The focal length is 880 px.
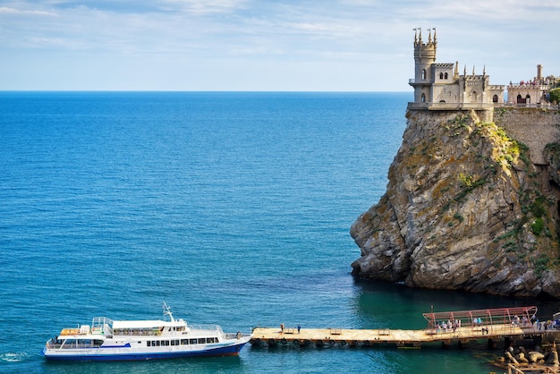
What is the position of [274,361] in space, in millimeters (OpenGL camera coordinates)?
(-525, -15803, -79250)

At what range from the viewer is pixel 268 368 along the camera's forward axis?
7781 cm

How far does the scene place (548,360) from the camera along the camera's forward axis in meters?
78.2

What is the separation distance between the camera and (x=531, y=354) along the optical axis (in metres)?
78.5

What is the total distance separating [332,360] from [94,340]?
2171 cm

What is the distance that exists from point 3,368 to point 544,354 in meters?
48.0

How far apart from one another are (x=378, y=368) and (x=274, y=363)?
9.35 meters

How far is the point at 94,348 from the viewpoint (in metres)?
79.9

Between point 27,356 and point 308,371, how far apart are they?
24.9 metres

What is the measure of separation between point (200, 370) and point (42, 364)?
13913 mm

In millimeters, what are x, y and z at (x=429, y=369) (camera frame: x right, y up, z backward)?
(13316, -16257, -77938)

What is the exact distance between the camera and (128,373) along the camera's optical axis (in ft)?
251

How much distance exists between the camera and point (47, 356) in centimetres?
7788

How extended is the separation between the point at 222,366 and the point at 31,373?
16547mm

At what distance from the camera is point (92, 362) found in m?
79.5

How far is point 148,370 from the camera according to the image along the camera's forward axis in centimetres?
7756

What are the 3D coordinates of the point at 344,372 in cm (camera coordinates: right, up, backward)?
(562, -1610, -7606)

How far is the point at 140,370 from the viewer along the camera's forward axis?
77.4 metres
